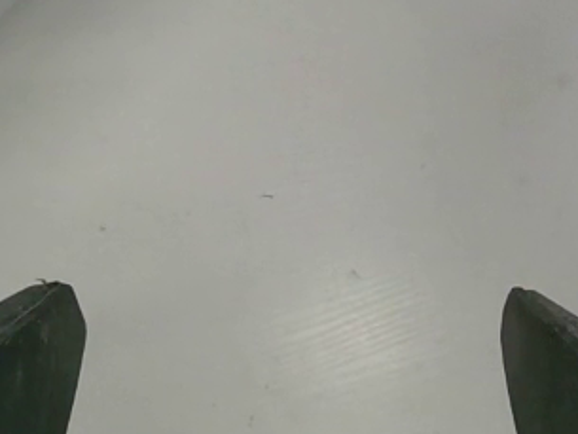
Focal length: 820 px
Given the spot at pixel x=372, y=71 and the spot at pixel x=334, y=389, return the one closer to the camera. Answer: The spot at pixel x=334, y=389
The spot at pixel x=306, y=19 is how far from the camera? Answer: About 505 millimeters
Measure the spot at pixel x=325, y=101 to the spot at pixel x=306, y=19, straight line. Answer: About 58 millimeters
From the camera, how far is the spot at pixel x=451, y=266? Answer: About 472 millimeters
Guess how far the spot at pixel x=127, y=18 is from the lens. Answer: About 449 millimeters
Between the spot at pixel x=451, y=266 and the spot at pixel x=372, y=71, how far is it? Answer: About 132 millimeters
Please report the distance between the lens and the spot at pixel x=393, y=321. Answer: About 440 millimeters
